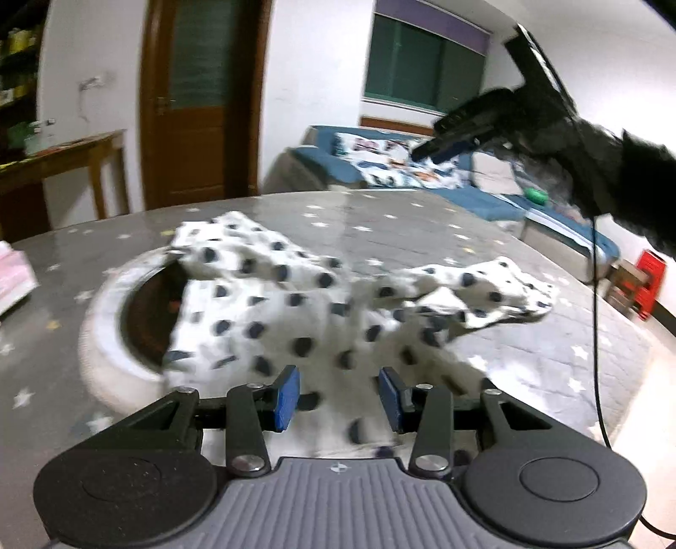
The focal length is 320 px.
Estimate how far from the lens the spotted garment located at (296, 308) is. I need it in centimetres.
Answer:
Somewhere near 30.9 cm.
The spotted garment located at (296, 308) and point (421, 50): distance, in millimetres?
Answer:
3581 mm
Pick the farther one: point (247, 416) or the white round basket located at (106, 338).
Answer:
The white round basket located at (106, 338) is further away.
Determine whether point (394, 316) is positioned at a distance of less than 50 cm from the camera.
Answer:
yes
